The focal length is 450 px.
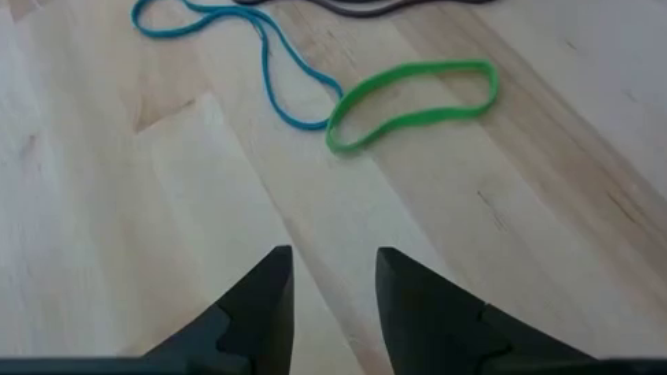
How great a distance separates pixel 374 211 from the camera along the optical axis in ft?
0.59

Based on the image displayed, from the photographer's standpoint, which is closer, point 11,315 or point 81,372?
point 81,372

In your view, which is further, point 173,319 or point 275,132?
point 275,132

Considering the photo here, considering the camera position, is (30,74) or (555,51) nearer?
(555,51)

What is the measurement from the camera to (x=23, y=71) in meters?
0.24

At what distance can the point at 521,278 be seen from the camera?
16.5 cm

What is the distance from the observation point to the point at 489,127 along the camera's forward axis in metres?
0.19

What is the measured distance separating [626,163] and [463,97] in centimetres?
6.4

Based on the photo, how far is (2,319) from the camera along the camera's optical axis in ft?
0.62

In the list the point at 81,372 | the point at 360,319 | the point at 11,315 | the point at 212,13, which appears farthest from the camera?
the point at 212,13

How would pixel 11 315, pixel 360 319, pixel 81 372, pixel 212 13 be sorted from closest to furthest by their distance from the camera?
pixel 81 372, pixel 360 319, pixel 11 315, pixel 212 13

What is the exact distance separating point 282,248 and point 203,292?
0.09 m

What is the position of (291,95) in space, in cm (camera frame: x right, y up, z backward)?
(-2.0, 4.3, -20.6)

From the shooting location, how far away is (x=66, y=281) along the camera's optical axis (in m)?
0.19

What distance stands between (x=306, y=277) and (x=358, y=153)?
5.6 centimetres

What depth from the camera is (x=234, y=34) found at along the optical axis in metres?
0.22

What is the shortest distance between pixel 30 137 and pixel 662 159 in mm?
286

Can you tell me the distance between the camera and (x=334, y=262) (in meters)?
0.18

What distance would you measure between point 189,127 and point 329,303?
10.6cm

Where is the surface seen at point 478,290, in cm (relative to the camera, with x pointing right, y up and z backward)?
(5.2, -3.7, -16.5)

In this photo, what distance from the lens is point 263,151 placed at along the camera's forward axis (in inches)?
7.79

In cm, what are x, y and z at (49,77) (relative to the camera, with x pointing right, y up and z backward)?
(-15.9, 6.2, -23.4)

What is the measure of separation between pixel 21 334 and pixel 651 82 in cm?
28.3
